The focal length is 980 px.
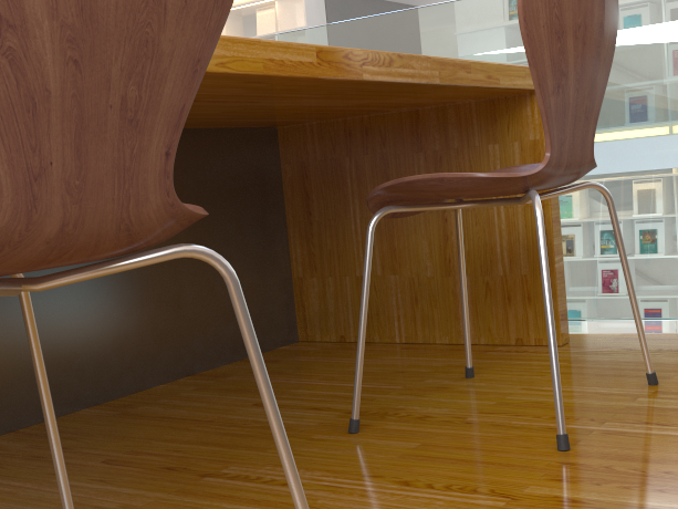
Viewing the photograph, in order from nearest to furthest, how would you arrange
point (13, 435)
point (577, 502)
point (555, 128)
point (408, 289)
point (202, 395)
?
point (577, 502)
point (555, 128)
point (13, 435)
point (202, 395)
point (408, 289)

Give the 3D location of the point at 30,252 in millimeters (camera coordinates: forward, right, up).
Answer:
(717, -224, 1)

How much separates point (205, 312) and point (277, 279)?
28 centimetres

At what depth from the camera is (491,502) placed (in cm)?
119

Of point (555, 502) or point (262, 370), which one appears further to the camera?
point (555, 502)

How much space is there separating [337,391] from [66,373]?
54 centimetres

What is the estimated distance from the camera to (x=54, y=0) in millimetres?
688

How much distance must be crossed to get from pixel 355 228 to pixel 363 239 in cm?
3

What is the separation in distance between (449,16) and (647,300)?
31.6 inches

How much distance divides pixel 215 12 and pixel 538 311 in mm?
1466

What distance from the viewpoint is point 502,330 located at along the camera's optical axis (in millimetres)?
2211

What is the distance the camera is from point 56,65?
2.29 feet

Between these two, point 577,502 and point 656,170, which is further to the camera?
point 656,170

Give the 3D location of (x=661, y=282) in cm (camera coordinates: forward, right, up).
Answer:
(214, 71, -6)

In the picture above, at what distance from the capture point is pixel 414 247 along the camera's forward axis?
2.32 m

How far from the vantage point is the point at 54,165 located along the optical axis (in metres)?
0.71

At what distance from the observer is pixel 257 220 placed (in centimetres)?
243

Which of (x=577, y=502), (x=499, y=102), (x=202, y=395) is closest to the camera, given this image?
(x=577, y=502)

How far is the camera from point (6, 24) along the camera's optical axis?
2.18 ft

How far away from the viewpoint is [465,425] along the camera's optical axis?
1.56 metres

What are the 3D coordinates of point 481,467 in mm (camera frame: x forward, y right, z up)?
(1332, 195, -291)

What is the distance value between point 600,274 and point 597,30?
2.63 ft

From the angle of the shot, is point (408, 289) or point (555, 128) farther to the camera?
point (408, 289)
